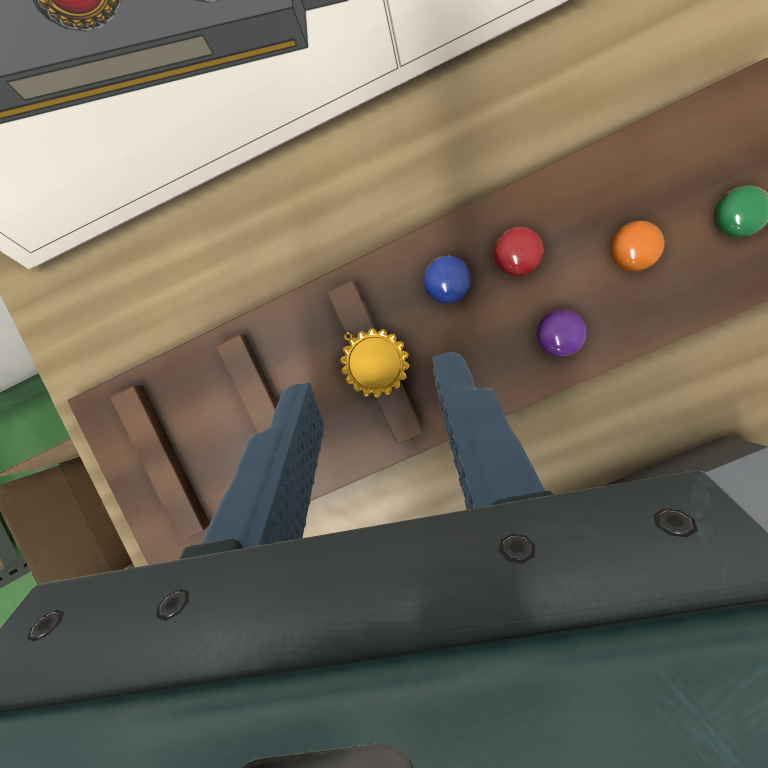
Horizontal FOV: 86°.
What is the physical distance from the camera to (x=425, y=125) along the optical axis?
20.1cm

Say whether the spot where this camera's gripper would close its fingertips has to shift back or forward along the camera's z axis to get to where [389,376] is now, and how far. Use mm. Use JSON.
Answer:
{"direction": "forward", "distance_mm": 41}

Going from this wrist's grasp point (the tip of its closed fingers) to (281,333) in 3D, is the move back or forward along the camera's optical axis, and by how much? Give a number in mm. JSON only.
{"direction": "forward", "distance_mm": 52}

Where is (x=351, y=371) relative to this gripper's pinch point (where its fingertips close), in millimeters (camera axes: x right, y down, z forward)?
(-12, -9, 42)

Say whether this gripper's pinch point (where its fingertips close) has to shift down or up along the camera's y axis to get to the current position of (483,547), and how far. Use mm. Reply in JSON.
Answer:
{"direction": "down", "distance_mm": 20}

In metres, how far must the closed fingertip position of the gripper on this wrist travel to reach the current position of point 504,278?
0.09

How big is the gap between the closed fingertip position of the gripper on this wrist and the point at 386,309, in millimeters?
62

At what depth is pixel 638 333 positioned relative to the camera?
194 millimetres

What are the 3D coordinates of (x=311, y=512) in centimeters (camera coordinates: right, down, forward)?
(-3.8, 6.8, 21.8)

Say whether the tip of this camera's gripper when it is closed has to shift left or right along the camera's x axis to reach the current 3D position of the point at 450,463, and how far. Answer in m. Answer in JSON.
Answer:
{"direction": "right", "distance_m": 0.037}

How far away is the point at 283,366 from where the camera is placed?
0.21 metres

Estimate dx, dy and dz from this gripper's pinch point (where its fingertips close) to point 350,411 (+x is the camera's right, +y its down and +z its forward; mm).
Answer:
(-14, 11, 52)

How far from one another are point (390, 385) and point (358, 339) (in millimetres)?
26

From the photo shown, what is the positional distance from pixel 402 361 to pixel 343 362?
2.8 cm

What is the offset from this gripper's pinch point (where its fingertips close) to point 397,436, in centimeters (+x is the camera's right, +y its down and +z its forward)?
(0.9, 2.2, 4.4)

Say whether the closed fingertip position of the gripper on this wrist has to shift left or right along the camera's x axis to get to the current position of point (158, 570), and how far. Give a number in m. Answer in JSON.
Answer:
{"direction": "left", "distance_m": 0.034}

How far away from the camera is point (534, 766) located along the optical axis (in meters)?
0.04

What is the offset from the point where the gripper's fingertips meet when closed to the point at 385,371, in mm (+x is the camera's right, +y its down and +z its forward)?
(4, -9, 41)

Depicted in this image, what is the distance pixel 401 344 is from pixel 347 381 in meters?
0.03

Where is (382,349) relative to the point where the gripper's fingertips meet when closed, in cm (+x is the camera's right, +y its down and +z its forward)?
(0.2, -1.9, 4.0)
